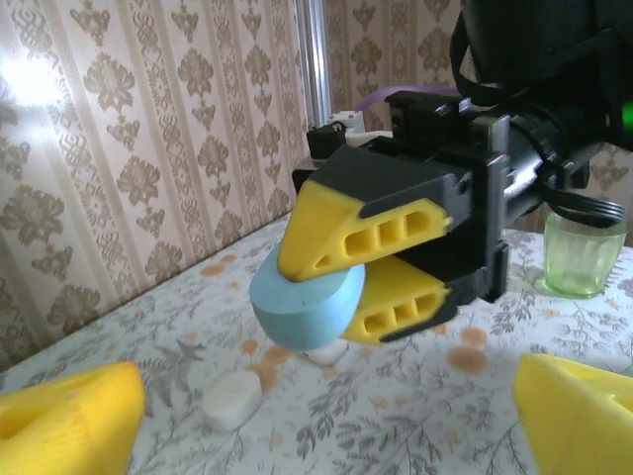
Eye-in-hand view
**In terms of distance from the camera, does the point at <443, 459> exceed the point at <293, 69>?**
no

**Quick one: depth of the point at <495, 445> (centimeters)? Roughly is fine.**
The point at <495, 445> sits about 31 cm away.

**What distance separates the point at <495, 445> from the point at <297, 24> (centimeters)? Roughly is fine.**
Straight line: 78 cm.

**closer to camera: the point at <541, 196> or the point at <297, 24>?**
Should be the point at <541, 196>.

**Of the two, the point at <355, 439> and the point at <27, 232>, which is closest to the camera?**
The point at <355, 439> is closest.

